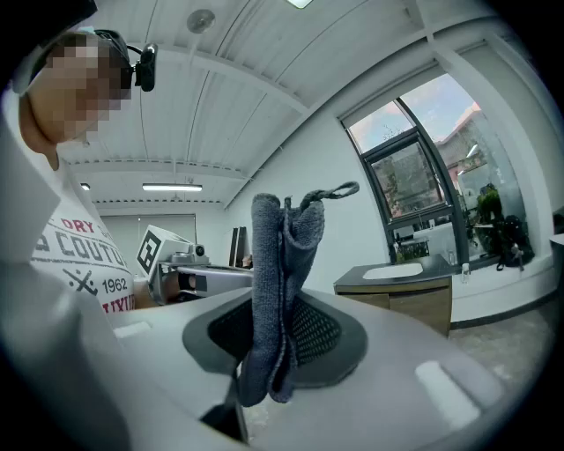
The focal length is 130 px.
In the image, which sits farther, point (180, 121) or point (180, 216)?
point (180, 216)

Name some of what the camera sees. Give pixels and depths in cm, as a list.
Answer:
- cloth (278, 291): 7.9 cm

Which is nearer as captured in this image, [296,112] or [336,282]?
[336,282]

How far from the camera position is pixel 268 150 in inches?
88.14

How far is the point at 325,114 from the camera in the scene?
1.571m

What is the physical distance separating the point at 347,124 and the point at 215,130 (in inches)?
77.20

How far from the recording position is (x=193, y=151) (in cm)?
201.0

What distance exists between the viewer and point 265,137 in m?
2.108

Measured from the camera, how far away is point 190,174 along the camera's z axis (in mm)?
2332

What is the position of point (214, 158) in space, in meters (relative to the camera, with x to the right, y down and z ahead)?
(-1.271, -1.265, 2.352)

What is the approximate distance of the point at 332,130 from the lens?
5.065 ft

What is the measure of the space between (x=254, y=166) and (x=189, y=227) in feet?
9.452

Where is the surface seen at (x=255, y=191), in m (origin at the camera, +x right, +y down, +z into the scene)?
(-0.548, -0.724, 3.029)

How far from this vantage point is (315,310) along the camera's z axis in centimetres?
6.9

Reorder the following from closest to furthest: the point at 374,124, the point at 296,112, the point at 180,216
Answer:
the point at 374,124, the point at 296,112, the point at 180,216

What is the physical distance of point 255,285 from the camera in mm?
80

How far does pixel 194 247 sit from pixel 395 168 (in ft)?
6.287

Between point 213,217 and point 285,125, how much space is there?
352.9 cm
